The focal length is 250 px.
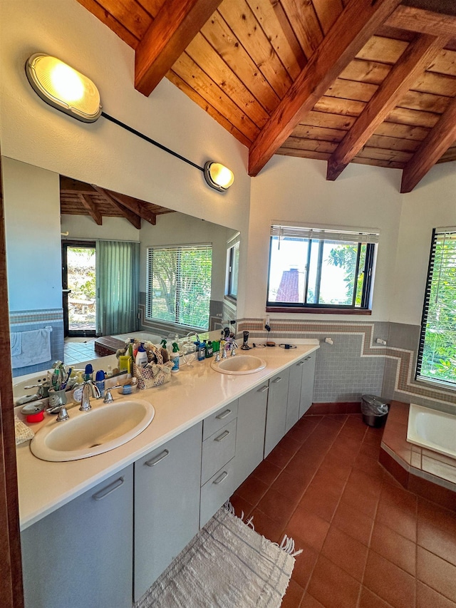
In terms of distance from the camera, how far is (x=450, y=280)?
2.47 meters

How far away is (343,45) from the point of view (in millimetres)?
1362

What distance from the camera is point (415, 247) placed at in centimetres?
261

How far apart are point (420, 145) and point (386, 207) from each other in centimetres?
58

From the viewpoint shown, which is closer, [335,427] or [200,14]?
[200,14]

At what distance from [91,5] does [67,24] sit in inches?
7.0

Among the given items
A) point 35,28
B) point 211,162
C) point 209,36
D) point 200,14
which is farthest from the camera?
point 211,162

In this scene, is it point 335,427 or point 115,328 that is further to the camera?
point 335,427

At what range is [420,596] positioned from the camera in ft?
3.97

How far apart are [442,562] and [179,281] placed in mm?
2222

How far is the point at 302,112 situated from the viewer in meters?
1.72

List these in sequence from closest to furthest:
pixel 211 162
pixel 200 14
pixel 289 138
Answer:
pixel 200 14
pixel 211 162
pixel 289 138

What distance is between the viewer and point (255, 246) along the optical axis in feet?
8.14

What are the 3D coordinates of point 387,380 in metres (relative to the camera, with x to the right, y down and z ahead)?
(1.80, 0.86, 2.81)

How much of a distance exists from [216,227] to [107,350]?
4.02 feet

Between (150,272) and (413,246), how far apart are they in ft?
8.77

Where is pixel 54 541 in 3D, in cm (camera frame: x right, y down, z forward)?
(-52, 71, 75)

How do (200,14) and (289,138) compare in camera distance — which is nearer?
(200,14)

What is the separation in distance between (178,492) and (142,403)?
429 mm

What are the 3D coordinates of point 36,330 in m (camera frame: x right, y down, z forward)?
(-0.83, 0.11, 1.08)

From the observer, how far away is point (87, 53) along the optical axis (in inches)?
43.6

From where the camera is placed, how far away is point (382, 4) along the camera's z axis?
3.87ft

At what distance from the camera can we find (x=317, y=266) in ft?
8.92
